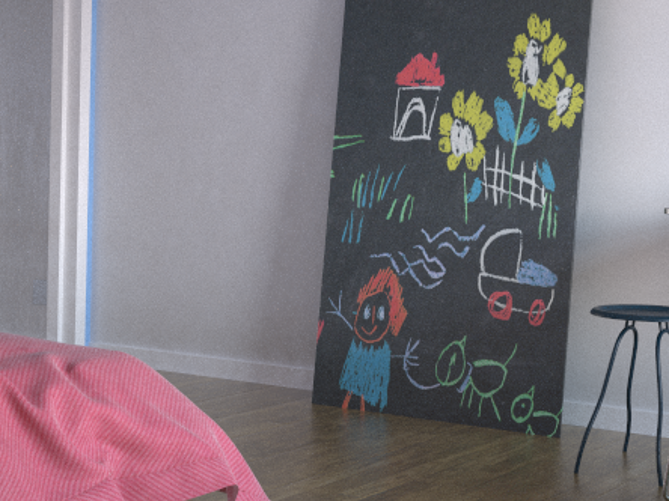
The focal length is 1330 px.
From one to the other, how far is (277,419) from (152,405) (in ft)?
5.66

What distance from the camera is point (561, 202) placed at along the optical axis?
166 inches

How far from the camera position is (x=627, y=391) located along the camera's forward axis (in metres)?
3.88

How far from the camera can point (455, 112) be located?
14.6 ft

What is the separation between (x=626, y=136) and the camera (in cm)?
423

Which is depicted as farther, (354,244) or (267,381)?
(267,381)

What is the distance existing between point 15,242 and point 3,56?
0.78 meters

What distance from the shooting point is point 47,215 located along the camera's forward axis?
18.3ft

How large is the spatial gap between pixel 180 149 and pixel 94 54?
60 centimetres

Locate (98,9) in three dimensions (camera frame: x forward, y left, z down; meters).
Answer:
(5.53, 0.95, -0.98)

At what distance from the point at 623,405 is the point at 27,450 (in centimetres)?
233

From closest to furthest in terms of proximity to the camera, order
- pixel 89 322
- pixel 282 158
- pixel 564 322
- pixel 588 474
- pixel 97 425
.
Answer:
pixel 97 425
pixel 588 474
pixel 564 322
pixel 282 158
pixel 89 322

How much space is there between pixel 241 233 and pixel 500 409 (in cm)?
137

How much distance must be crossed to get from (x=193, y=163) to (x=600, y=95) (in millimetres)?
1733

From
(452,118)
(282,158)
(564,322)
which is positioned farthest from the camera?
(282,158)

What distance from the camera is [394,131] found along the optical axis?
4.58 meters

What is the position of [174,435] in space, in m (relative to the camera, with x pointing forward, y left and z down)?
(2.67, 0.31, 0.36)

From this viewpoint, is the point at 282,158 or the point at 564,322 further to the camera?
the point at 282,158

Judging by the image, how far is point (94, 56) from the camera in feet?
18.2

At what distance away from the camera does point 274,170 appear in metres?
5.05

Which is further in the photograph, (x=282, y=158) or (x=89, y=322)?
(x=89, y=322)

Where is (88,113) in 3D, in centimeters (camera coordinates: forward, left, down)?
(552, 99, -56)

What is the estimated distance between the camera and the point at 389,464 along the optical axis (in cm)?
378
